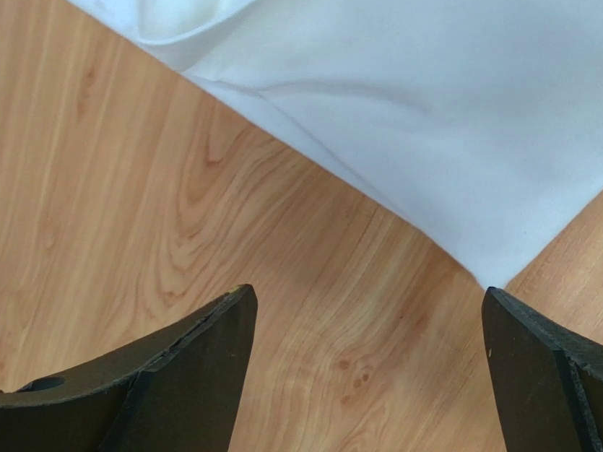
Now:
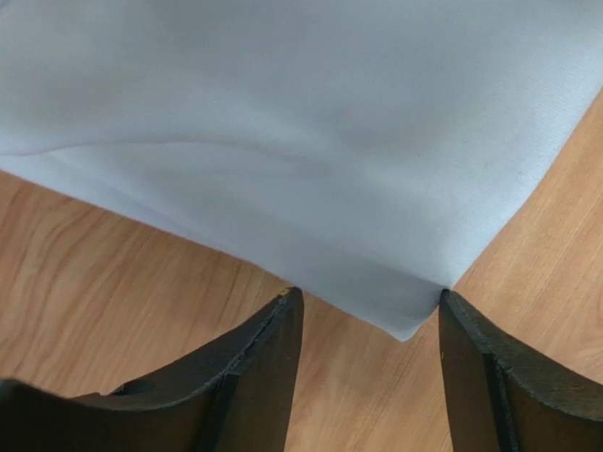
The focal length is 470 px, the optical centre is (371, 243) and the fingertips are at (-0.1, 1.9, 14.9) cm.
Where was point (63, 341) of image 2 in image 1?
[238, 251]
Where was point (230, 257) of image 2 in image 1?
[370, 200]
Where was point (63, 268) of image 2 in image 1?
[254, 192]
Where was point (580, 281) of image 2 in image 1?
out of view
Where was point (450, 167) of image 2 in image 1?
[544, 134]
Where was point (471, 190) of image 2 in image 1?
[562, 159]
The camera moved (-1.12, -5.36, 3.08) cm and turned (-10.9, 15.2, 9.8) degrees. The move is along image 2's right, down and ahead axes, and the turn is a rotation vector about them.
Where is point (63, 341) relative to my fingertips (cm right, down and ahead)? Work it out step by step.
Match in image 1: (238, 251)
Lens distortion: small
Without the rotation = (238, 251) rotated by (10.9, -15.2, -9.8) degrees = (82, 194)
Disparity in y = 194 − 341 = -147 px
Pixels from centre = 194 − 243 = -49 px
Depth = (focal length × move down − pixels from centre × move ahead) / disparity = (470 × (-5.36) − (-49) × 3.08) / (-147) = (-2519.2 − (-150.92)) / (-147) = -2368.28 / (-147) = 16.1 cm
Right of the camera ≈ -10.7 cm
Down from the camera ≈ 3.4 cm
Offset = (right, down, depth) − fingertips = (-10.7, 3.4, 16.1) − (-0.1, 1.9, 14.9) = (-10.6, 1.5, 1.2) cm
Between the fingers? no
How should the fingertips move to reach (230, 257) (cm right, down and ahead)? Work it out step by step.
Match in image 1: (370, 200)
Lens distortion: small
Without the rotation = (370, 200) rotated by (10.9, -15.2, -9.8) degrees = (224, 116)
Disparity in y = 116 − 257 = -141 px
Pixels from centre = 116 − 243 = -127 px
Depth = (focal length × move down − pixels from centre × move ahead) / disparity = (470 × (-5.36) − (-127) × 3.08) / (-141) = (-2519.2 − (-391.16)) / (-141) = -2128.04 / (-141) = 15.1 cm
Right of the camera = (x − centre x) × depth / focal length = (230 − 371) × 15.1 / 470 = -4.5 cm
Down from the camera = (y − centre y) × depth / focal length = (257 − 243) × 15.1 / 470 = 0.4 cm
Offset = (right, down, depth) − fingertips = (-4.5, 0.4, 15.1) − (-0.1, 1.9, 14.9) = (-4.4, -1.5, 0.2) cm
Between the fingers? maybe
